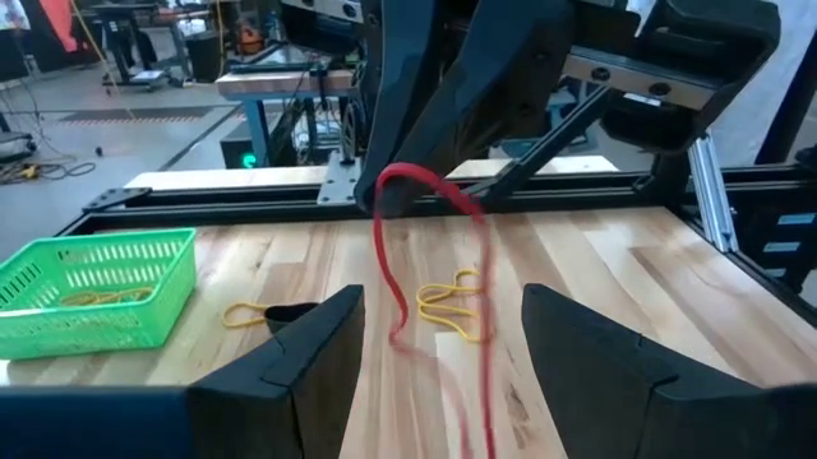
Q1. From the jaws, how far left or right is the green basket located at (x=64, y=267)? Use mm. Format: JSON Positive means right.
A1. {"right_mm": -347}

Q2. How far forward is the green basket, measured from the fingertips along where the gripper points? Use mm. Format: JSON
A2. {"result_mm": 263}

